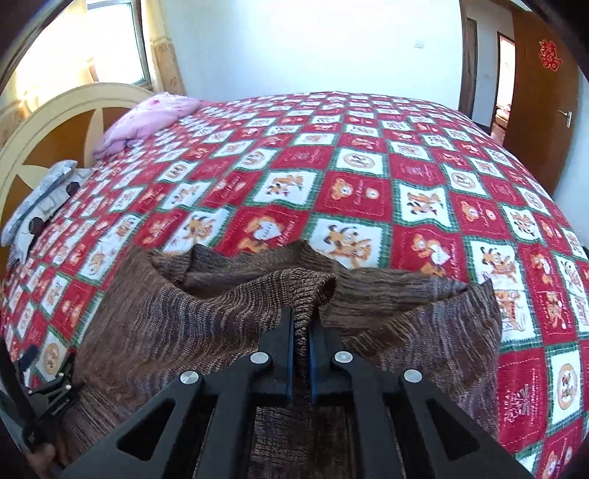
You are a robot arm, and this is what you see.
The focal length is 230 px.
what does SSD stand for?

Solid-state drive

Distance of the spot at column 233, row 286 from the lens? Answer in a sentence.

The camera sees the spot at column 233, row 286 at a depth of 185mm.

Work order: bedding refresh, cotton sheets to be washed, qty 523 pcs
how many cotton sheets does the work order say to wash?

523 pcs

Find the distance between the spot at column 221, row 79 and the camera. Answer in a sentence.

The depth at the spot at column 221, row 79 is 1532mm.

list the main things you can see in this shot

A bed with a patterned cover, a dark knit garment, pillows, a curtained window, a door and black gripper fingers.

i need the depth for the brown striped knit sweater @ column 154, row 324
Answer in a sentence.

The image puts the brown striped knit sweater @ column 154, row 324 at a depth of 152mm.

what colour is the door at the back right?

The door is brown.

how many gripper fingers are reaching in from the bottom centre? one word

Two

